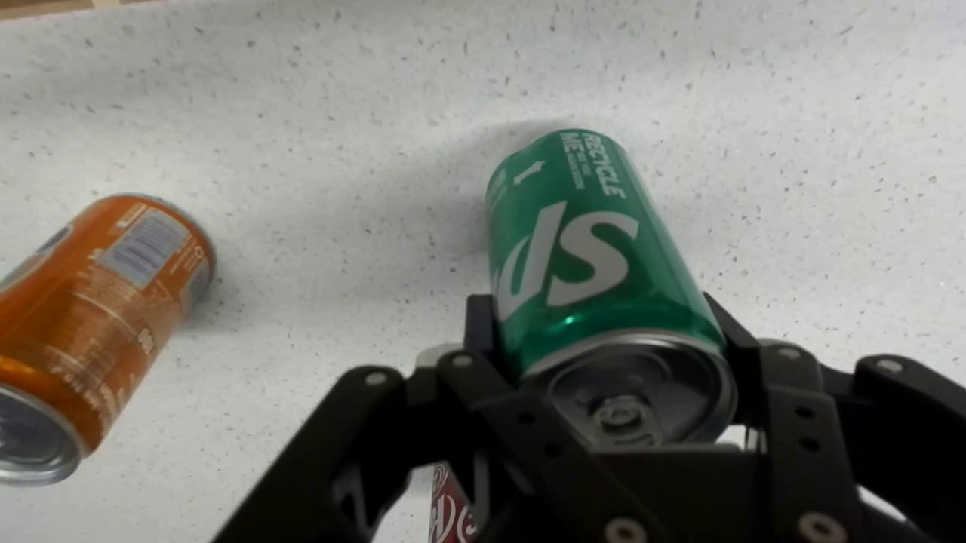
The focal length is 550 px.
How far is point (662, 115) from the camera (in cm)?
21.7
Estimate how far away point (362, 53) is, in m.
0.203
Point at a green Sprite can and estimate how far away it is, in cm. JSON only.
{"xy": [612, 338], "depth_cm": 12.3}
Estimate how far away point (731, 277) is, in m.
0.266
